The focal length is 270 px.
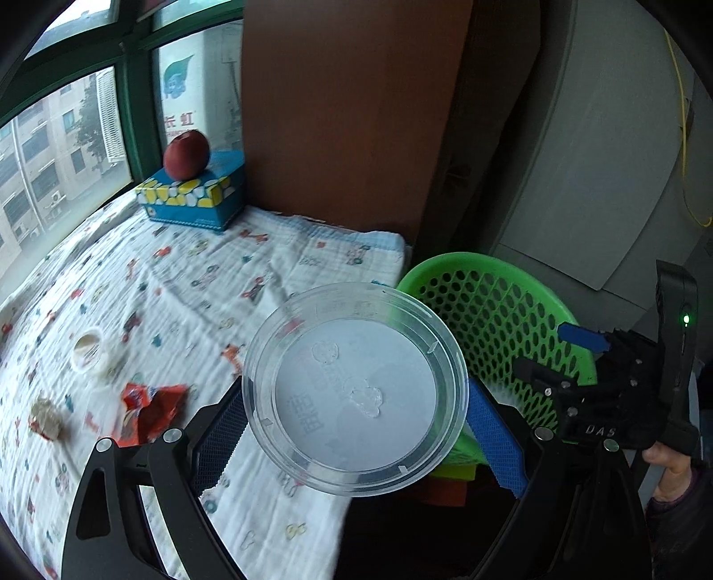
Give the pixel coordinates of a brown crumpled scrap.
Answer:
(44, 420)

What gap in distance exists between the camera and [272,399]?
0.371ft

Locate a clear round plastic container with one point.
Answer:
(354, 387)

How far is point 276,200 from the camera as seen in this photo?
0.42m

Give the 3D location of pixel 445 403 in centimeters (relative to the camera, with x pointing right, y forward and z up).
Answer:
(4.0, 11.2, -4.4)

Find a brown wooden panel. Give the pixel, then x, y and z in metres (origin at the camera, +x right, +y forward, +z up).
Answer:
[347, 111], at (-0.010, 0.290, 0.246)

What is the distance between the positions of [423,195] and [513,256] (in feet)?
1.29

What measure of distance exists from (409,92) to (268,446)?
0.36 m

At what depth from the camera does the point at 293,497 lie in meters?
0.19

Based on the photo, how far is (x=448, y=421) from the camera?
0.11 meters

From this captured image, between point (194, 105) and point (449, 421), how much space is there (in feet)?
3.44

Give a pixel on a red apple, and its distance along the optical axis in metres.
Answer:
[186, 154], 0.329 metres

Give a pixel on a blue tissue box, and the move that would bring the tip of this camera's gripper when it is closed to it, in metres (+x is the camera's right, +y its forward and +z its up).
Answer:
(196, 198), offset (-0.249, 0.225, 0.199)

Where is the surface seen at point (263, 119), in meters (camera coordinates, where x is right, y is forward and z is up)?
(-0.135, 0.319, 0.269)

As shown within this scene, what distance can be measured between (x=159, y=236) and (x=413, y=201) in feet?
1.46

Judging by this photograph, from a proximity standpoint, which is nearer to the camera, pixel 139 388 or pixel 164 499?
pixel 164 499

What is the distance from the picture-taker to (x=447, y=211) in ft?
2.21

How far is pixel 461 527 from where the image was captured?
1.218ft

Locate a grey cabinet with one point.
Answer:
(601, 178)

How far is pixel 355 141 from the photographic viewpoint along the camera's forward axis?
32.0 cm

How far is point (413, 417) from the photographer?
0.366 feet

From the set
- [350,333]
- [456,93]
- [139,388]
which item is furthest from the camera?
[456,93]

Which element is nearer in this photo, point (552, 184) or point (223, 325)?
point (223, 325)
